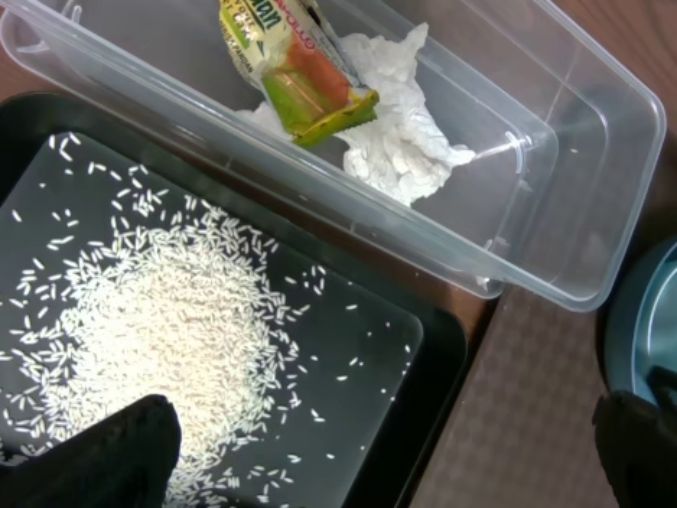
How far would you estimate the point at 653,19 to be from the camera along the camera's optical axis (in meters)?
0.39

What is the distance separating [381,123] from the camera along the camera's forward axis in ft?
0.88

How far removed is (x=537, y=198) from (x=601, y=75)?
3.99 inches

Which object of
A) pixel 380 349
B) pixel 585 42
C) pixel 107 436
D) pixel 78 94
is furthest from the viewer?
pixel 380 349

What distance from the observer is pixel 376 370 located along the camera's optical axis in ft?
1.02

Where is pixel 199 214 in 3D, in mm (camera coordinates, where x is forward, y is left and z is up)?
(274, 78, 23)

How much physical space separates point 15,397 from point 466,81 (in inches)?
12.82

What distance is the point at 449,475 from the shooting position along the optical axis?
0.33 meters

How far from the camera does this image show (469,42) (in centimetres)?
30.2

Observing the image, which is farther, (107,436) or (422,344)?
(422,344)

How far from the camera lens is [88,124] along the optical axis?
0.26 m

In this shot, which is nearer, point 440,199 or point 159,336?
point 159,336

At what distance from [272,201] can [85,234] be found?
0.325ft

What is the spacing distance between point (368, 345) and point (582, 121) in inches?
8.01

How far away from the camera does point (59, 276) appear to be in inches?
10.03

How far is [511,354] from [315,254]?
0.17m

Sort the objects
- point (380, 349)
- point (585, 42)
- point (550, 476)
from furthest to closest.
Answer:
point (550, 476)
point (380, 349)
point (585, 42)

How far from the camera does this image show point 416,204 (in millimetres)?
314

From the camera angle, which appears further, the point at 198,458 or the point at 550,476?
the point at 550,476

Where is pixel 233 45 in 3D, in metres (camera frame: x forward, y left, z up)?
(0.240, 0.052, 0.105)

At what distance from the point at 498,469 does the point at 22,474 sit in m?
0.35

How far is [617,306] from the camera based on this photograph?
0.35 m

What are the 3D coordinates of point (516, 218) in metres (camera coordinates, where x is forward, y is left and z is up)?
(0.332, -0.130, 0.026)
